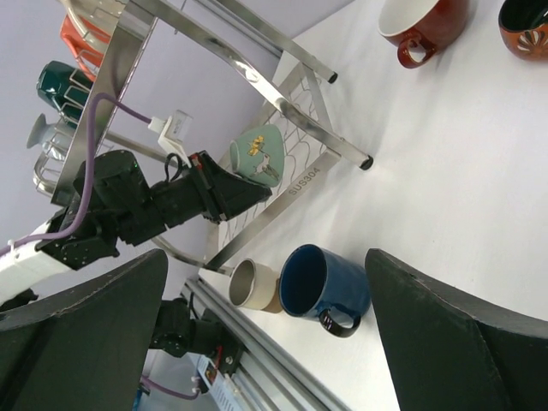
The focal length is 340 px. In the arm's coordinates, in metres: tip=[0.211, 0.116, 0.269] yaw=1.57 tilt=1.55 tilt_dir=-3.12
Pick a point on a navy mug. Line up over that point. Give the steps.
Navy mug: pixel (305, 288)
Where the gripper would land: (518, 351)
Offset right in the picture: about -0.203 m
Offset up in the picture: about 0.119 m
Picture right, in the arm's axes = (cos(yaw), sin(yaw)) = (cos(1.57), sin(1.57)) = (0.001, 1.000)
Picture up, in the arm's axes = (-sin(yaw), cos(yaw)) = (-1.000, 0.001)
Move = offset right * picture right + offset up * picture up = -0.203 * (0.001, 1.000) + 0.119 * (-1.000, 0.001) = (-0.119, -0.203) m
New position = tip + move = (0.211, 0.116) + (-0.119, -0.203) = (0.092, -0.087) m
Distance to move = sqrt((-0.119)^2 + (-0.203)^2) = 0.235 m
Lined up before moving (within 0.02 m)? 0.235 >= 0.02, so no
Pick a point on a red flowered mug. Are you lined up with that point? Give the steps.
Red flowered mug: pixel (426, 25)
Where the gripper would land: (518, 351)
Offset right in the picture: about 0.078 m, ignoring height (the point only appears left of the landing spot because of the viewpoint)
Offset up in the picture: about 0.355 m
Picture right, in the arm's axes = (cos(yaw), sin(yaw)) = (cos(1.57), sin(1.57)) = (0.001, 1.000)
Picture up, in the arm's axes = (-sin(yaw), cos(yaw)) = (-1.000, 0.001)
Move = offset right * picture right + offset up * picture up = 0.078 * (0.001, 1.000) + 0.355 * (-1.000, 0.001) = (-0.355, 0.078) m
New position = tip + move = (0.211, 0.116) + (-0.355, 0.078) = (-0.144, 0.194) m
Distance to move = sqrt((-0.355)^2 + 0.078^2) = 0.363 m
Lined up (within 0.02 m)? 0.363 >= 0.02, so no
